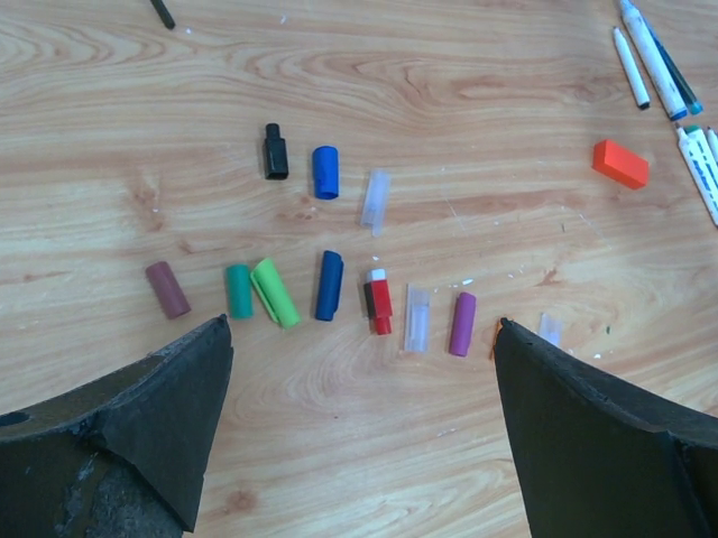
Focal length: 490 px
Prompt: how far r the fingers from the blue cap at x=325, y=154
[inches] Tell me briefly.
Response: 7.1 inches in a straight line.

